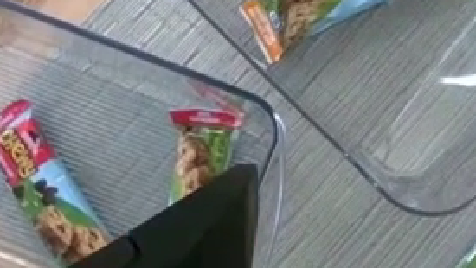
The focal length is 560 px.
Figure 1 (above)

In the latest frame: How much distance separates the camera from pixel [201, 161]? Pixel [201, 161] sits about 13.8 in away.
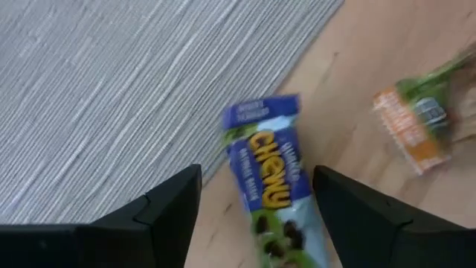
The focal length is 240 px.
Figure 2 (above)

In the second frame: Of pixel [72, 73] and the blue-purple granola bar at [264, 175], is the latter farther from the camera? No.
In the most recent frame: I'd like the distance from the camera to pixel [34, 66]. I'd estimate 5.1 in.
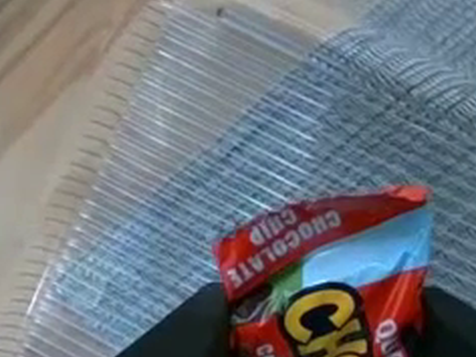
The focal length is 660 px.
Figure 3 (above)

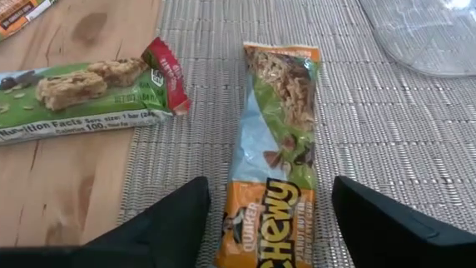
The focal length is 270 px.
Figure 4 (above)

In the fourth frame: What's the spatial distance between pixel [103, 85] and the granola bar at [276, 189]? About 3.2 in apart.
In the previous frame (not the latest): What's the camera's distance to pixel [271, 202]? 5.3 in from the camera.
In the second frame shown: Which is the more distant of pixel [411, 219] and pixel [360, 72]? Pixel [360, 72], I'd say.
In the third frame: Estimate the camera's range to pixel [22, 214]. It's roughly 5.7 in from the lens.
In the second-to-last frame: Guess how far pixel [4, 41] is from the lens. 5.6 in.
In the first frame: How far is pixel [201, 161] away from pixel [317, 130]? It's about 2.9 in.
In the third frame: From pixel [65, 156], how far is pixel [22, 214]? Approximately 0.7 in.
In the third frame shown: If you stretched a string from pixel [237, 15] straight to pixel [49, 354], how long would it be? Best guess: 3.3 in.
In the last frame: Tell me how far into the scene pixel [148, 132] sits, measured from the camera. Around 4.7 in.
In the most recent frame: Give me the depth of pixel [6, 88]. 4.3 in from the camera.
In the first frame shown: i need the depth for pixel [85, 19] 15.3 in from the camera.
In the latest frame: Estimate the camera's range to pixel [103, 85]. Maybe 4.4 in.
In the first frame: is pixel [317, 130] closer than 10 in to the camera No.
